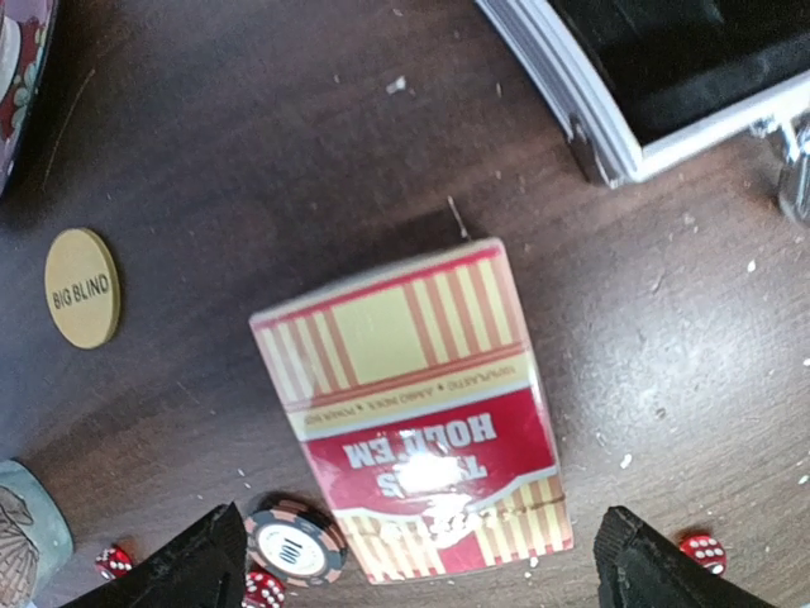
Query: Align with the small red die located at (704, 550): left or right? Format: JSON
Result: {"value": "right"}
